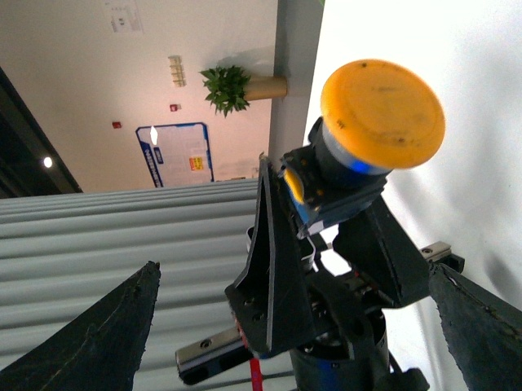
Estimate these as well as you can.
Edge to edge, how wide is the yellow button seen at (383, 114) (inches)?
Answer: 1.4 inches
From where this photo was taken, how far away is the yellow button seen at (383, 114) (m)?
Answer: 0.089 metres
